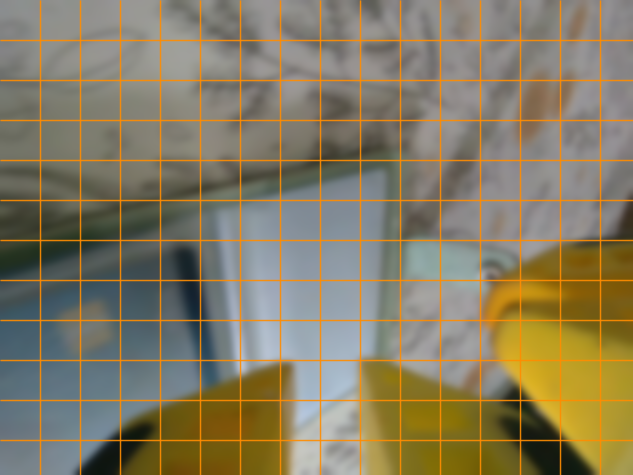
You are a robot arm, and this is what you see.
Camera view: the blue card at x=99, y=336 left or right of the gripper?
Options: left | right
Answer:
left
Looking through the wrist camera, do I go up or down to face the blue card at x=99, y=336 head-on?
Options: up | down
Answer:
up
